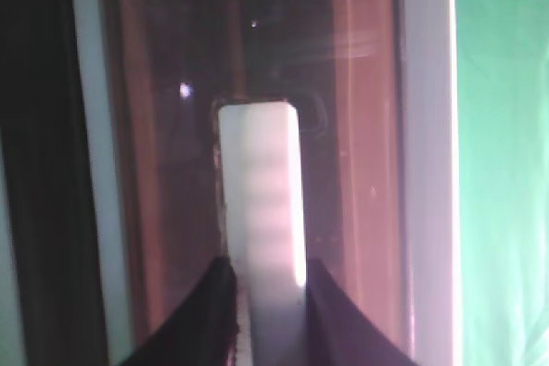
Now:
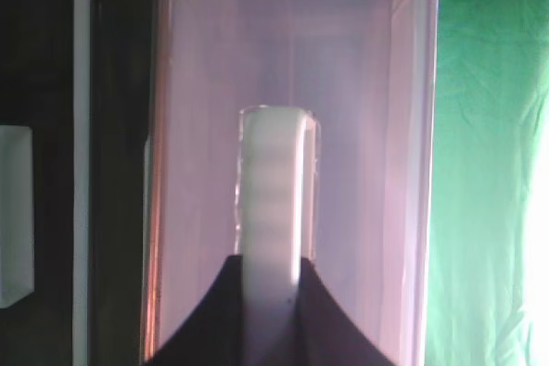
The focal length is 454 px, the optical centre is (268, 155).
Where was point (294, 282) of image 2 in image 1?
on the gripper
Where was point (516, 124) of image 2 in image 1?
[539, 65]
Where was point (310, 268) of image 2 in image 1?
on the gripper
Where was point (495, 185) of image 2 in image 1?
[516, 148]
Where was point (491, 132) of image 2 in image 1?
[507, 78]
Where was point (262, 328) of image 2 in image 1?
moved
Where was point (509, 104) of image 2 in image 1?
[529, 38]
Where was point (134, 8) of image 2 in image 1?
out of view
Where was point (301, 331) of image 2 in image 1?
on the gripper
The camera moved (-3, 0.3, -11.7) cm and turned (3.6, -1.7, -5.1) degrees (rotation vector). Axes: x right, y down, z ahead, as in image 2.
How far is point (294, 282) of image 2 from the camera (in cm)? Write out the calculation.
Same point in image 1: it moves with the camera, so can't triangulate
Estimated depth ≈ 9.8 cm
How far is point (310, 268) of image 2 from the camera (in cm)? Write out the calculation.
Same point in image 1: it moves with the camera, so can't triangulate
Estimated depth ≈ 10.8 cm
